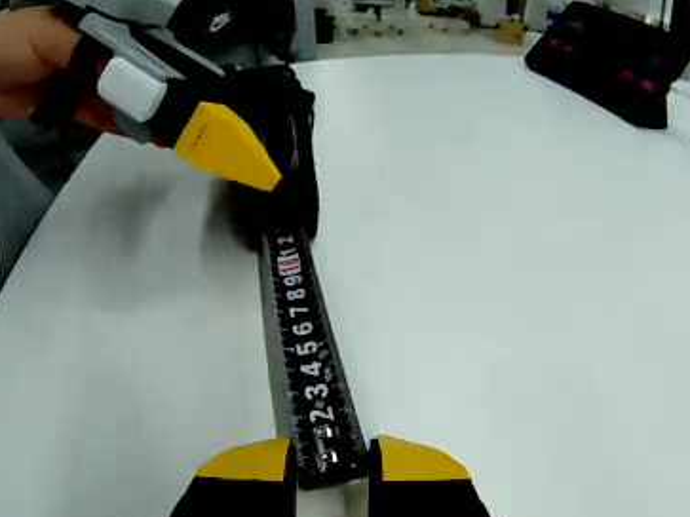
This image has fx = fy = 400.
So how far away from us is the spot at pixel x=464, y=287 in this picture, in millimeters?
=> 201 millimetres.
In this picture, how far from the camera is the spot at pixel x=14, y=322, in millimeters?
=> 183 millimetres.
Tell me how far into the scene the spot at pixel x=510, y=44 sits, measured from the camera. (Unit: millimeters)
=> 3492 millimetres.
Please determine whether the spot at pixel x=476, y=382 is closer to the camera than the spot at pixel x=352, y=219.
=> Yes.
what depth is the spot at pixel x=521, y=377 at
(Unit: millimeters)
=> 159 millimetres.
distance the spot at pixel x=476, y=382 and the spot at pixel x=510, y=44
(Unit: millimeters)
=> 4350 millimetres.
